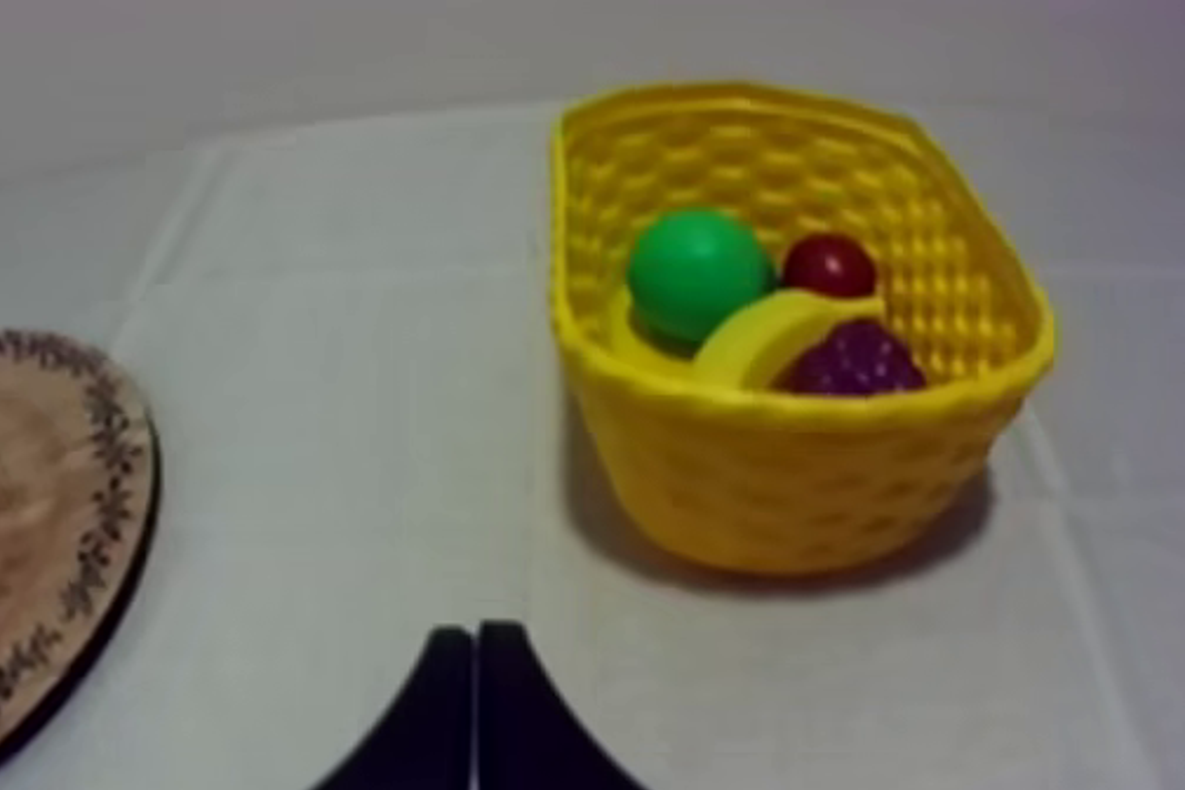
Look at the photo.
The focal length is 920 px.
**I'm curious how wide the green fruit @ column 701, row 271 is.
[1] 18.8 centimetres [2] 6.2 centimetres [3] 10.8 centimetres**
[2] 6.2 centimetres

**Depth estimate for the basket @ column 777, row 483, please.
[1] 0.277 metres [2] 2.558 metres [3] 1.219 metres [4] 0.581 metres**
[1] 0.277 metres

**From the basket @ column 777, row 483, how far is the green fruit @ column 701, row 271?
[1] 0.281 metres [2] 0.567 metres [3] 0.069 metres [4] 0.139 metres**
[4] 0.139 metres

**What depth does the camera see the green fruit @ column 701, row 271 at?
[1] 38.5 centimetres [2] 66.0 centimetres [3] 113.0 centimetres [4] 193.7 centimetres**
[1] 38.5 centimetres

